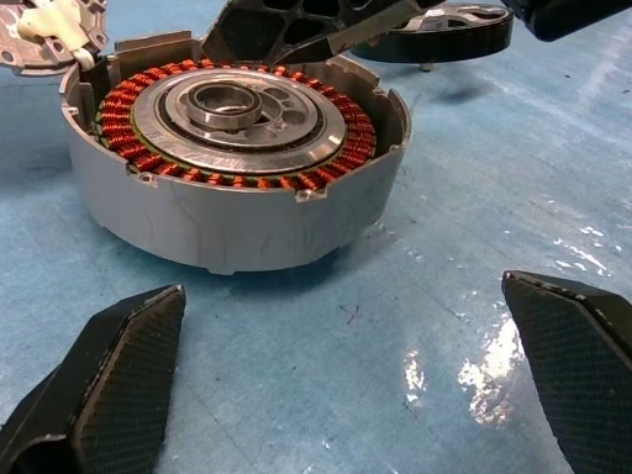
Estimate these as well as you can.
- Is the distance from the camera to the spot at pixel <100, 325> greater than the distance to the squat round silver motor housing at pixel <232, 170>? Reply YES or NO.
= NO
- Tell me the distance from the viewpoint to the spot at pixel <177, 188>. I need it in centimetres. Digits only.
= 10.3
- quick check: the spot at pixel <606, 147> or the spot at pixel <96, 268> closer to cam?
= spot at pixel <96, 268>
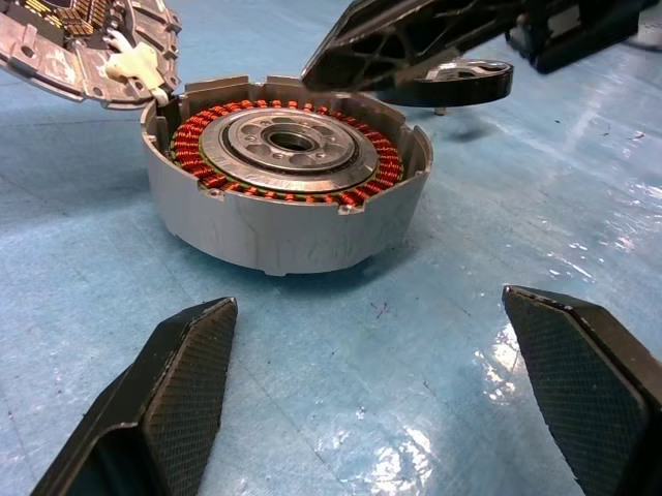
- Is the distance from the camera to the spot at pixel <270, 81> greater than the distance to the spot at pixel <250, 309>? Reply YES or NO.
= YES
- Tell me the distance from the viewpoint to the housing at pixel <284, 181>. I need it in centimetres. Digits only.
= 12.2
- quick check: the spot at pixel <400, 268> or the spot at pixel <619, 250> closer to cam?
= spot at pixel <400, 268>
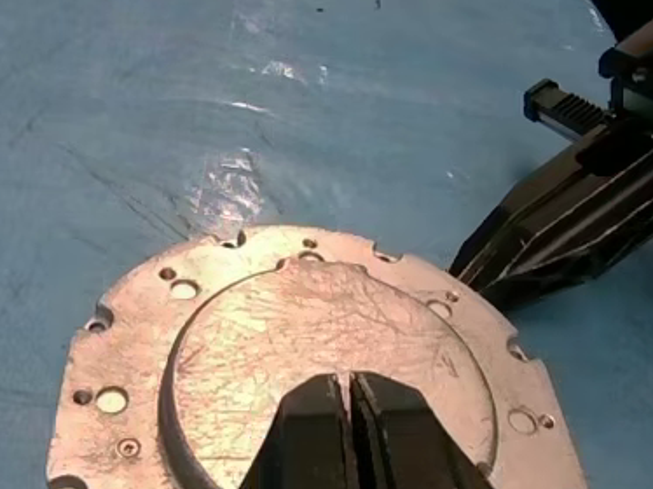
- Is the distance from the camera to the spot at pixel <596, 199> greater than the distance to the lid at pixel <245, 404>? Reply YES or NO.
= YES
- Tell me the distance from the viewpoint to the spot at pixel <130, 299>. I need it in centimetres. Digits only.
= 12.8
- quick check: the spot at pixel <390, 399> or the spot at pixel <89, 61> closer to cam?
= spot at pixel <390, 399>
